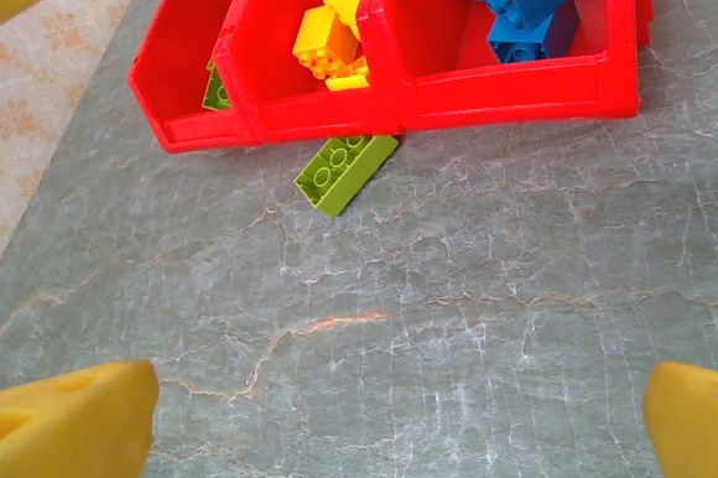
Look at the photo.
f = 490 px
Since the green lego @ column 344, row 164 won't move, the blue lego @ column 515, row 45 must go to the left in the image to meet it.
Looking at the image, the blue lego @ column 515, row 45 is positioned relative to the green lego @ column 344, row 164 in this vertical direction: up.
